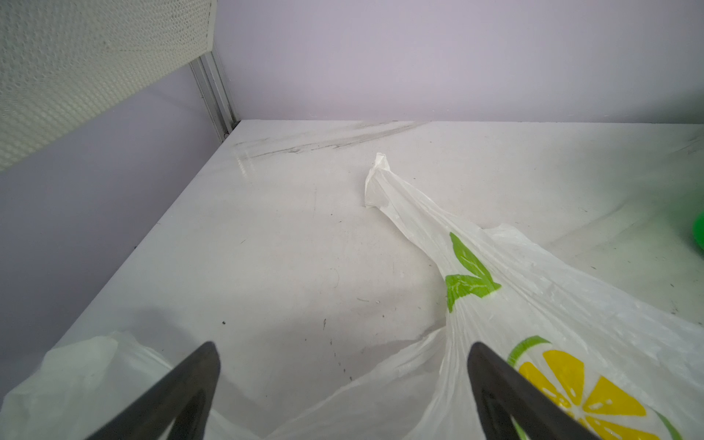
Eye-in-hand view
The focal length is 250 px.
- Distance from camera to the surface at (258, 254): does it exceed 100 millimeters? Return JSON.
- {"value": true}
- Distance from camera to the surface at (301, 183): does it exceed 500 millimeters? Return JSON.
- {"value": false}
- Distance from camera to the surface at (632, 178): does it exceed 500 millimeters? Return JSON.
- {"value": false}
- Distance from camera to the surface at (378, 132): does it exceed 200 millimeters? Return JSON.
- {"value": true}
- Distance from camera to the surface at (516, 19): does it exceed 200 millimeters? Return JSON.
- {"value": true}
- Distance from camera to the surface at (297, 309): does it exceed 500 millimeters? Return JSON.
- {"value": false}
